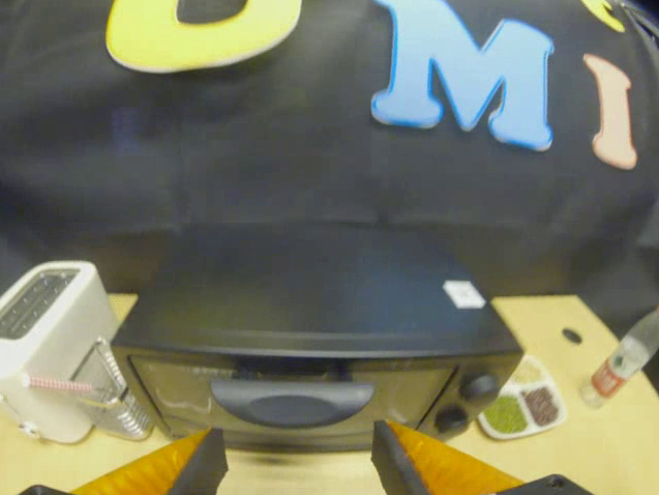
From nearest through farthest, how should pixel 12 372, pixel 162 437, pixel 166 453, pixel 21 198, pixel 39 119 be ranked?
1. pixel 166 453
2. pixel 12 372
3. pixel 162 437
4. pixel 39 119
5. pixel 21 198

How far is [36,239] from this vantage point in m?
0.50

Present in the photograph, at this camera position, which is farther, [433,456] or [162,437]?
[162,437]

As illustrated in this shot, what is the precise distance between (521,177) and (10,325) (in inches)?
33.01

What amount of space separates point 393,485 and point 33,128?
73.9 cm

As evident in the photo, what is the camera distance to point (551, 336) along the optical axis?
50.4cm

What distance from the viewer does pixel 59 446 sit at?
22.4cm

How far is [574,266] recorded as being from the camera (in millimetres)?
682

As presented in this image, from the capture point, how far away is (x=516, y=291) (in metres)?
0.70

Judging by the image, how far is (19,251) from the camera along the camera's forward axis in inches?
19.48

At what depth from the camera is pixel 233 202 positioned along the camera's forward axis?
53.6cm

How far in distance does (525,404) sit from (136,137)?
0.74m

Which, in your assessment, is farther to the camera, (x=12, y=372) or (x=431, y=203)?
(x=431, y=203)

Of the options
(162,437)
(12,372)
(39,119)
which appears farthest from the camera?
(39,119)

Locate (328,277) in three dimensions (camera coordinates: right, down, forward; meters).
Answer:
(-0.001, 0.030, 0.301)

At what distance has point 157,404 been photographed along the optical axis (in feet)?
0.77

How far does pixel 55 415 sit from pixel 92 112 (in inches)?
20.64

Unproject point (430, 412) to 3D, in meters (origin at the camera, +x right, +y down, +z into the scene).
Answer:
(0.098, 0.165, 0.257)

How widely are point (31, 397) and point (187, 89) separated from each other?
1.692 feet

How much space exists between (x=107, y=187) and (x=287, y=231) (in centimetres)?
36.8

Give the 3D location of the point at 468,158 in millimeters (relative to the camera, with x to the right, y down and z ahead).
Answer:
(250, -185, 540)

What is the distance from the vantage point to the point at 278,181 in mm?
529

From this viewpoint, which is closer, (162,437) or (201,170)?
(162,437)
